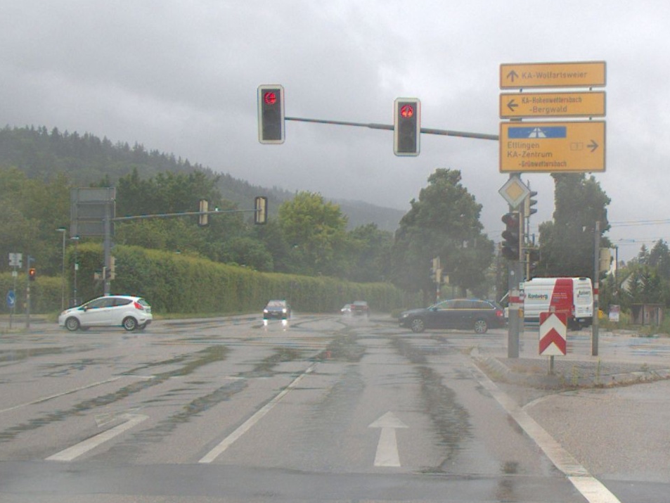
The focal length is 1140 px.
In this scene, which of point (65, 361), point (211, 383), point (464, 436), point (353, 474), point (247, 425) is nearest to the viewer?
point (353, 474)

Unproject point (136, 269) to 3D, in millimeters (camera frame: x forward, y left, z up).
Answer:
(70387, 12084, -1057)

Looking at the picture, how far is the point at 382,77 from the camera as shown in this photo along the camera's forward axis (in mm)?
27907

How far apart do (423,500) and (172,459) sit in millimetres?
2835

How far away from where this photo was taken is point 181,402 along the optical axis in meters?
15.8

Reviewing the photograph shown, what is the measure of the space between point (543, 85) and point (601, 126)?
1717 mm

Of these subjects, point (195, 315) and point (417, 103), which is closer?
point (417, 103)

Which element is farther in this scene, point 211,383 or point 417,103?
point 417,103

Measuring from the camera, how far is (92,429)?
12605mm

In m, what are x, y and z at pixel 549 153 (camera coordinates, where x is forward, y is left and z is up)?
(27.59, -5.24, 2.29)

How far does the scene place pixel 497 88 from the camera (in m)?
27.8

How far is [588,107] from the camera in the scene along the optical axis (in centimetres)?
2738

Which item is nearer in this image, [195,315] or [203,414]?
[203,414]

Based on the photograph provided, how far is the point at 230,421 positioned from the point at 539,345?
8.31 metres

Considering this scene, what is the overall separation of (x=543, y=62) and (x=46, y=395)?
51.6 ft

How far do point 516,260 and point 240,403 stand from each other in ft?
22.7

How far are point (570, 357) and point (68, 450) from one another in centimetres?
1167

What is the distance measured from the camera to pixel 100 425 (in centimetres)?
1280

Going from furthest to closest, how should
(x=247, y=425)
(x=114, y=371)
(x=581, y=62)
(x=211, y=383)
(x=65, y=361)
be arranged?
(x=581, y=62)
(x=65, y=361)
(x=114, y=371)
(x=211, y=383)
(x=247, y=425)

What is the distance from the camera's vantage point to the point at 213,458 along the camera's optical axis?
1062 centimetres

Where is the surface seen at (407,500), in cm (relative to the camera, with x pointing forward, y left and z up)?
(853, -55, -180)

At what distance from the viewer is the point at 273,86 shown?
2801cm

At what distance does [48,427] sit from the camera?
13.0 m
